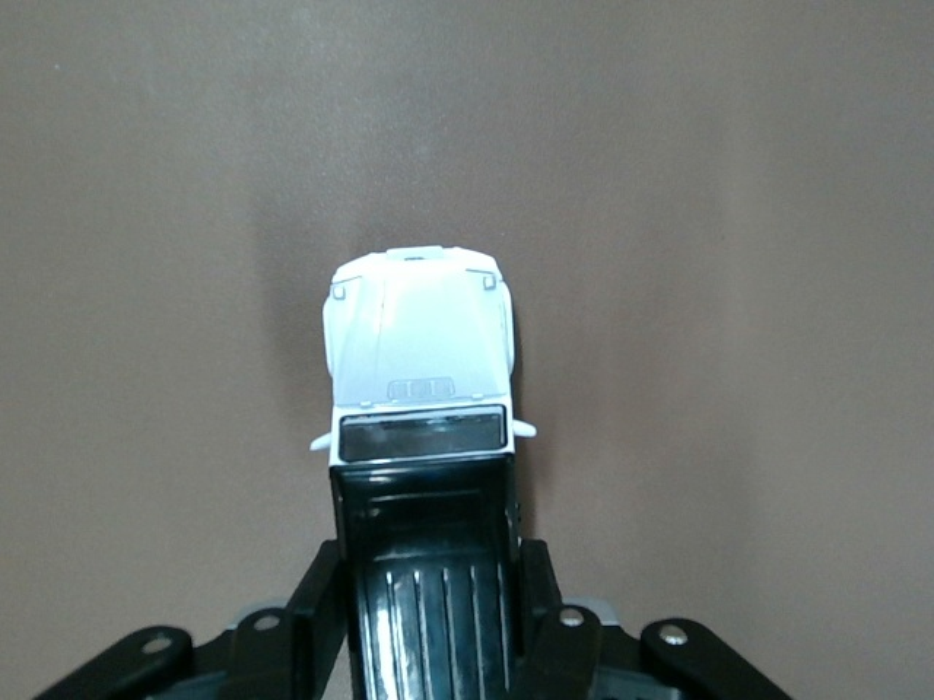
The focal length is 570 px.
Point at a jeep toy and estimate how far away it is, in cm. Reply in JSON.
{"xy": [421, 350], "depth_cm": 13.9}
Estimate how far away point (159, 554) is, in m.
0.179
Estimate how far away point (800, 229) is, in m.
0.174
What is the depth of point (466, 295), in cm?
14.2
